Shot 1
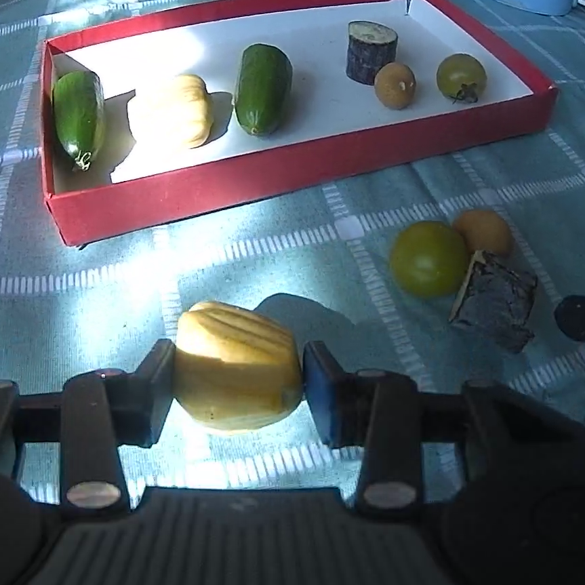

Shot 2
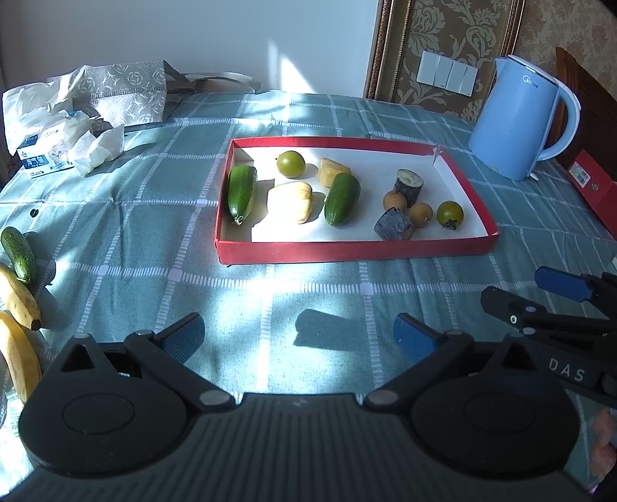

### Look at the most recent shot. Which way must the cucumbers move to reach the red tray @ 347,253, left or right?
right

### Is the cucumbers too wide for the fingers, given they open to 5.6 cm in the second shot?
no

